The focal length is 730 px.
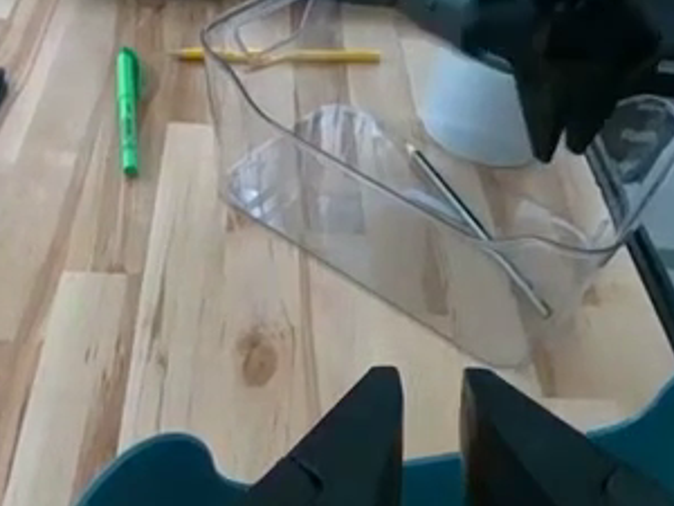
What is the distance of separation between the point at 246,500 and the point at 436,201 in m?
0.447

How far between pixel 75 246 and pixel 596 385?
31.2 cm

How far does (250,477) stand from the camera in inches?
13.50

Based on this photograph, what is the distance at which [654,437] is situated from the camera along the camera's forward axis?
296mm

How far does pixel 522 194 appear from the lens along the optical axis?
52.3cm

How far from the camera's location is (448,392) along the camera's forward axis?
39.3 cm

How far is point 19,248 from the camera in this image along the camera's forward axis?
0.423 m

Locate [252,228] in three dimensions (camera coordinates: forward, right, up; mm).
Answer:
(461, -52, 15)

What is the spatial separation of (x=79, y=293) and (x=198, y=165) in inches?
5.12

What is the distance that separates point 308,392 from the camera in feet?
1.250

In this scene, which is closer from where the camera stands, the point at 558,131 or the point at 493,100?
the point at 558,131

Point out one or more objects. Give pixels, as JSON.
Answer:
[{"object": "clear container", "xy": [326, 160]}]

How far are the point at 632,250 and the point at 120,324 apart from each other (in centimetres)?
34.0

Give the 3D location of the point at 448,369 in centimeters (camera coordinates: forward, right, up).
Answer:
(40.4, 6.3, -6.6)

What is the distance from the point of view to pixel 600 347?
0.430m

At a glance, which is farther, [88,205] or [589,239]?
[589,239]

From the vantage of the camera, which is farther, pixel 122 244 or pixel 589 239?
pixel 589 239

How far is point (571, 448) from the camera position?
0.076 meters
